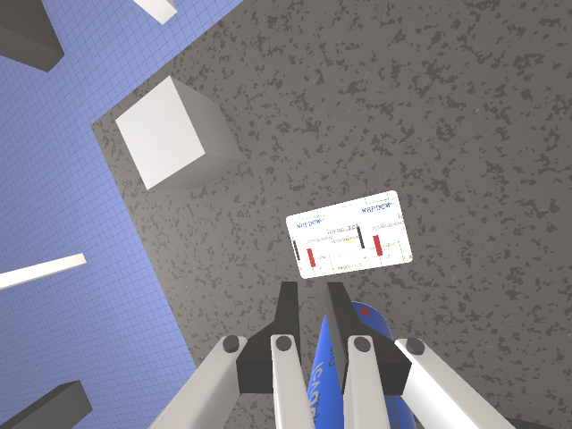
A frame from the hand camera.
the card at (350, 236) distance from the point at (543, 296) (centimeters): 12.5
the card at (350, 236) depth (from camera) (centimeters): 17.5
the block at (178, 138) range from camera (centimeters): 14.5
the block at (178, 138) distance from the point at (272, 160) (centimeters): 7.0
farther target (the point at (494, 96), the point at (64, 95)): point at (64, 95)
the point at (82, 216) depth beyond the point at (272, 160) (centimeters): 137.1
closest to lens, the point at (543, 296) or the point at (190, 320): point at (543, 296)
the point at (224, 231) depth from viewpoint (centimeters): 20.7
